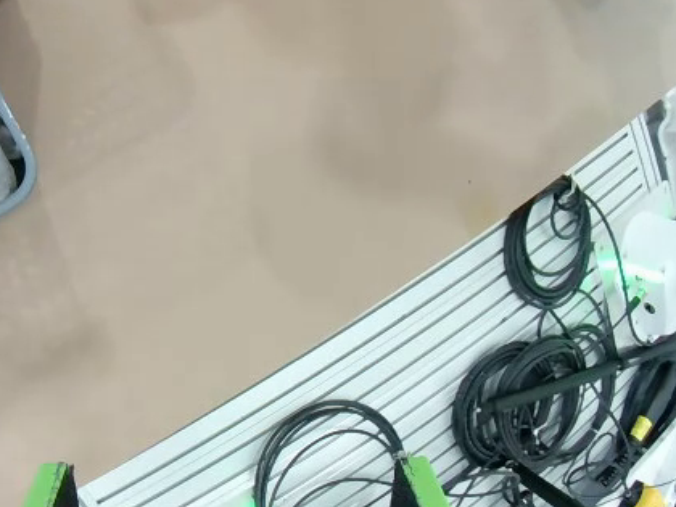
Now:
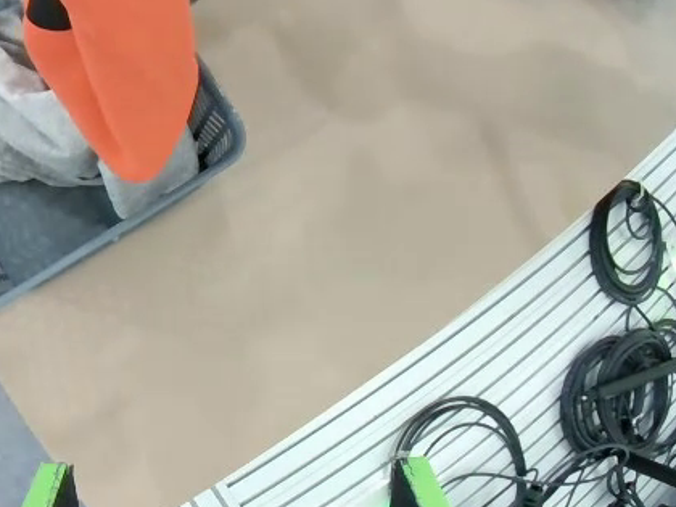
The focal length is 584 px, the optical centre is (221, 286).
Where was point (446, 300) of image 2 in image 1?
[310, 323]
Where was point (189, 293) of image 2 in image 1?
[11, 312]
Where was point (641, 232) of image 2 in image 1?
[566, 231]
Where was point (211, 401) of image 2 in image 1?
[39, 425]
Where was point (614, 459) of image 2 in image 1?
[509, 469]
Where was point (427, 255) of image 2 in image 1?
[290, 272]
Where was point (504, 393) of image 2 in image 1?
[388, 397]
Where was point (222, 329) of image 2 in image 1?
[49, 351]
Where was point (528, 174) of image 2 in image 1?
[427, 180]
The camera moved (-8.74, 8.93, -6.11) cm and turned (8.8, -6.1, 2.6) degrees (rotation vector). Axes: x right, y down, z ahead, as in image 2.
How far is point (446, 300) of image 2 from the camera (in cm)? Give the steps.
In image 1: (310, 323)
Lens distortion: too large to triangulate
Depth: about 54.1 cm
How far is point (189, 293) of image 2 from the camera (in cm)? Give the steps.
In image 1: (11, 312)
Lens distortion: too large to triangulate
Depth: about 50.8 cm
